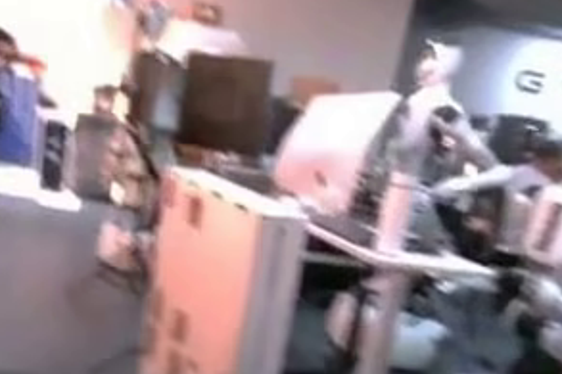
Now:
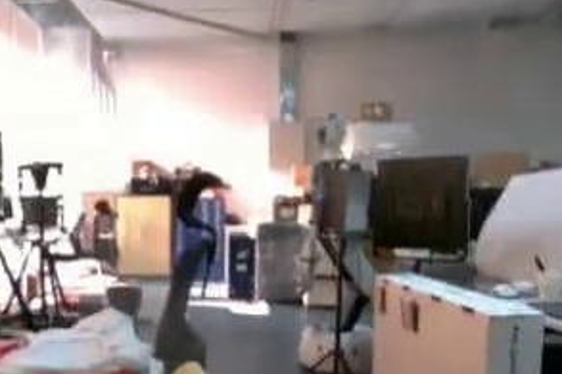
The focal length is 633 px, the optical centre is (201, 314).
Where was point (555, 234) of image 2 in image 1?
[340, 155]
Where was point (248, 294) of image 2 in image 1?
[56, 184]
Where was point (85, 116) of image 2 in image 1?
out of view
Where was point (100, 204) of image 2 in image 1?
out of view
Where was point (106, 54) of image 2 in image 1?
out of view
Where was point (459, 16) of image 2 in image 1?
out of view
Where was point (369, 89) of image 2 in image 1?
out of view
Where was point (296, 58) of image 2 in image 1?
out of view
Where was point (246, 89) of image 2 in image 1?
out of view
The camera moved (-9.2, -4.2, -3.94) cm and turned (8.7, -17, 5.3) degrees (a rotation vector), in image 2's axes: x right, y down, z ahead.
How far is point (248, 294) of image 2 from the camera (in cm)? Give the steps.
Match in image 1: (56, 184)
Lens distortion: small
With the camera's turn undone = (56, 184) rotated by (-8.7, 17, -5.3) degrees = (241, 289)
Disparity in x = 241 − 248 = -7 px, too small to triangulate
Depth ≈ 705.1 cm
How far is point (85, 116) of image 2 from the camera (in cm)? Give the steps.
Match in image 1: out of view, so can't triangulate
Depth ≈ 768.0 cm
